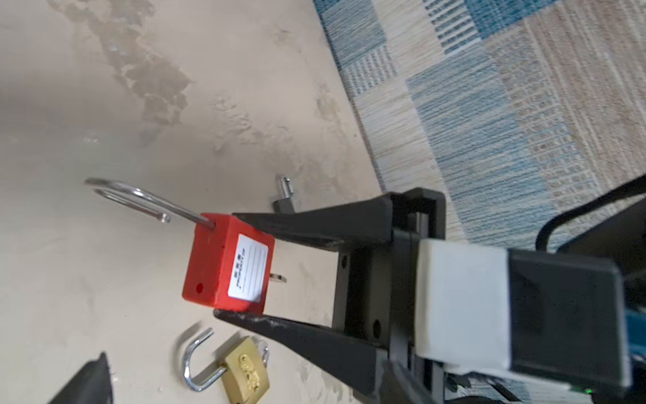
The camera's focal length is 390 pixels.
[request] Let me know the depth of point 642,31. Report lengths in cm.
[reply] 65.2 centimetres or so.
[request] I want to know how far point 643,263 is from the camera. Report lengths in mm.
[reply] The depth is 183 millimetres.
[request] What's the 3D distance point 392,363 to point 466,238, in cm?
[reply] Around 75.1 centimetres.
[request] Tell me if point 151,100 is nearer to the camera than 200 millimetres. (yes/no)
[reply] No
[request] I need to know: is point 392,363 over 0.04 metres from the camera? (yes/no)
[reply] Yes
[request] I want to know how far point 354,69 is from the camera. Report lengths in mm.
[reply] Estimated at 856 millimetres.
